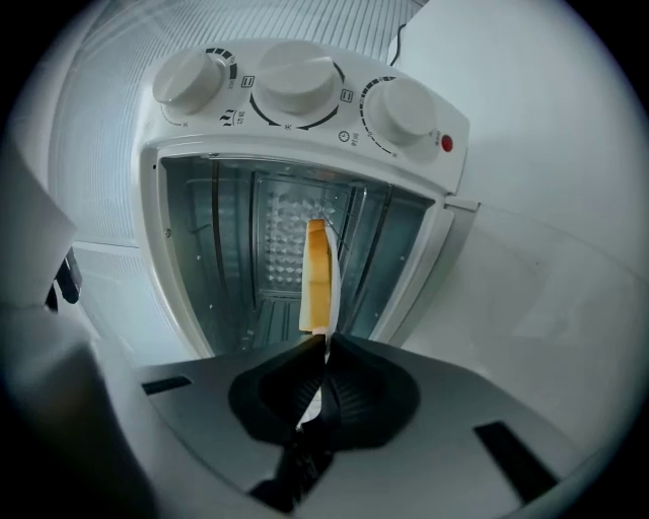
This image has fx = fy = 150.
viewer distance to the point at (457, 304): 0.100 m.
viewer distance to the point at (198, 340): 0.150 m.
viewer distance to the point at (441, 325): 0.111 m.
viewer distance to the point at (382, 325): 0.154 m.
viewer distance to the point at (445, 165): 0.081 m.
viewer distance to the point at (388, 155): 0.076 m.
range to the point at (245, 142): 0.072 m.
